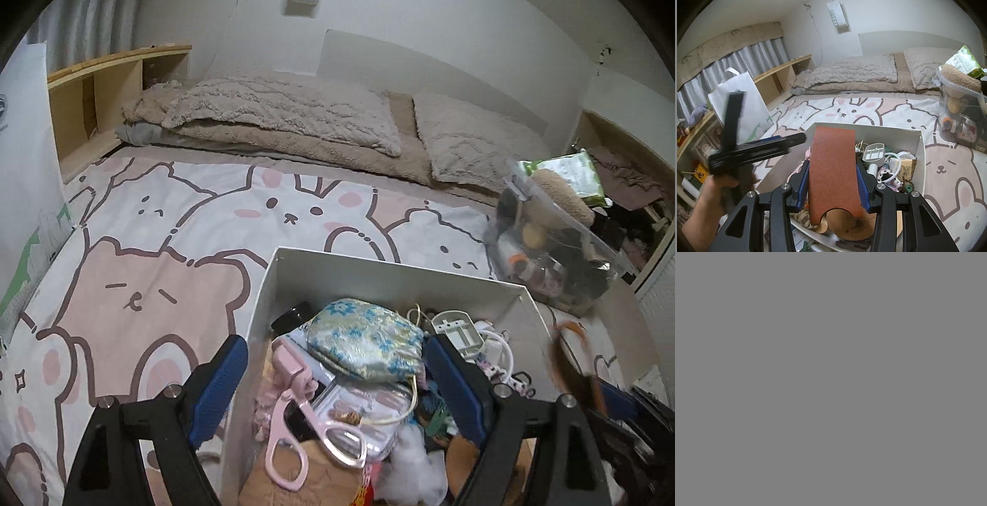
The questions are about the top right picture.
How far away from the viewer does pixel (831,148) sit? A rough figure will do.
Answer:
12 cm
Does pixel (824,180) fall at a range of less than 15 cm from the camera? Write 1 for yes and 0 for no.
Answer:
1
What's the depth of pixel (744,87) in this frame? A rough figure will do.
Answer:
45 cm
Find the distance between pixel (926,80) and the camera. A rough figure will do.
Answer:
48 cm
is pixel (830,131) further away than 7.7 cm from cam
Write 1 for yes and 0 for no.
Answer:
1
